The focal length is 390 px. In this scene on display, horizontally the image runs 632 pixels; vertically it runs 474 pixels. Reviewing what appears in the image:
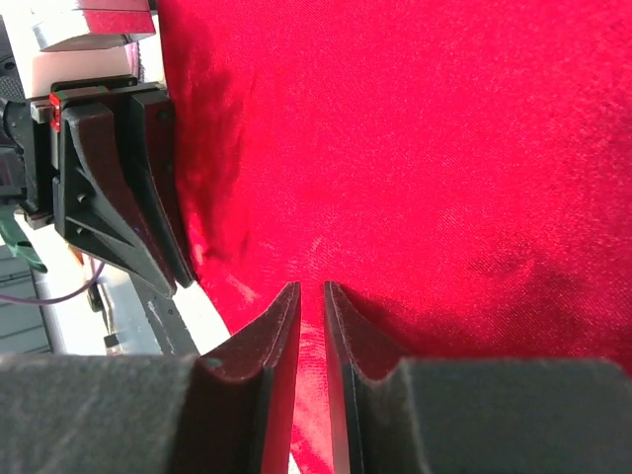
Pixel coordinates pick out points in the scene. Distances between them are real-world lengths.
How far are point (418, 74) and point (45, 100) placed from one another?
19.0cm

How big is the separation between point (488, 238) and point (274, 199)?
0.316ft

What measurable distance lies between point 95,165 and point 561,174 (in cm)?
21.0

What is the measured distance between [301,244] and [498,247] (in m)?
0.082

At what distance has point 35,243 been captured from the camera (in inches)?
33.95

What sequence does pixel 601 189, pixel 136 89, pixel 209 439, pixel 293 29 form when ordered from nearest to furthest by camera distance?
1. pixel 209 439
2. pixel 601 189
3. pixel 293 29
4. pixel 136 89

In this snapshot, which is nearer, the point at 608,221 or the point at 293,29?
the point at 608,221

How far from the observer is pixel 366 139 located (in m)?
0.118

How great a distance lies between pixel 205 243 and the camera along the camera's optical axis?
23.2cm

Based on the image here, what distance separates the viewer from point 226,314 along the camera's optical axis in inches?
9.32

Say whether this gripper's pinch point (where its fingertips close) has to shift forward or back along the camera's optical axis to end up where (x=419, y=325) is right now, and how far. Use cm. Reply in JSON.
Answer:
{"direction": "back", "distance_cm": 3.2}

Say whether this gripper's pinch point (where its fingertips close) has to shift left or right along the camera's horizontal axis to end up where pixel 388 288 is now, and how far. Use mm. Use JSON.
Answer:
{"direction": "right", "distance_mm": 25}

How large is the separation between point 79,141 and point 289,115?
0.119 m

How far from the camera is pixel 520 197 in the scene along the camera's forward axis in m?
0.085

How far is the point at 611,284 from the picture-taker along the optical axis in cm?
7.5

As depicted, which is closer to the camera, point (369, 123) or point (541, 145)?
point (541, 145)

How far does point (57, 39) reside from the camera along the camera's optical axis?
0.555 ft

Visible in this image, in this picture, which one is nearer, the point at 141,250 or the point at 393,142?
the point at 393,142

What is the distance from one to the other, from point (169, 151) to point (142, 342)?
1.386 feet

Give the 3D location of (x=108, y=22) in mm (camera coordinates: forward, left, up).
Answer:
(167, 91, 95)

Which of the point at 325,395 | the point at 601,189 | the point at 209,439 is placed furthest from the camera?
the point at 325,395

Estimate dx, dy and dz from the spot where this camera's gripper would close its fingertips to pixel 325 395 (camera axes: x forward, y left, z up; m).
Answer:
(0.020, -0.005, -0.048)

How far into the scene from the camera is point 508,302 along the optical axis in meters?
0.093

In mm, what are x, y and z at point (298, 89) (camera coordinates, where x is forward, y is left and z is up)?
(138, 6, 54)

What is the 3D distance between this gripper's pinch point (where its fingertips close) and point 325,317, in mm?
15

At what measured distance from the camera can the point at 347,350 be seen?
0.083 meters

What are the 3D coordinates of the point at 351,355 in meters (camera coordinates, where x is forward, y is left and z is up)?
(0.080, -0.007, -0.023)
